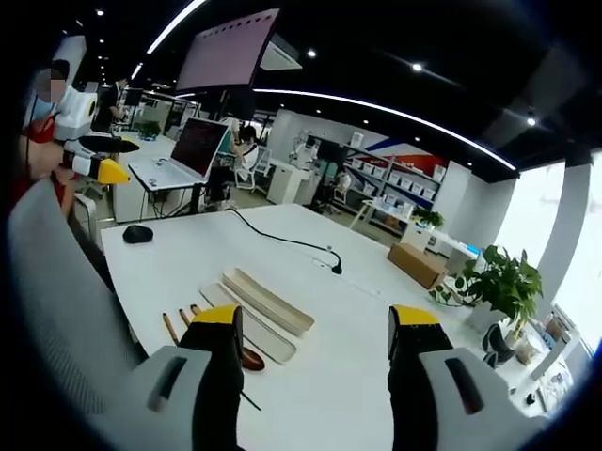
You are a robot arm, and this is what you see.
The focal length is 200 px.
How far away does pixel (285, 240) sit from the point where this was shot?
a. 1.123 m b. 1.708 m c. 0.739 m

c. 0.739 m

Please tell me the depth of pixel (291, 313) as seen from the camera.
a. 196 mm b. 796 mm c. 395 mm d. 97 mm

c. 395 mm

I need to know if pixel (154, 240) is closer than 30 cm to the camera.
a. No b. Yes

a. No

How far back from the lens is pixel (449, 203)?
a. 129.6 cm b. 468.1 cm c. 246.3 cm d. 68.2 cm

b. 468.1 cm

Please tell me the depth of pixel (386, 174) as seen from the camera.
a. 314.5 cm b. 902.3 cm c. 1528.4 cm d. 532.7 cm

d. 532.7 cm

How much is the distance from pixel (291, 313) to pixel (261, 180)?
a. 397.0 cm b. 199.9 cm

a. 397.0 cm

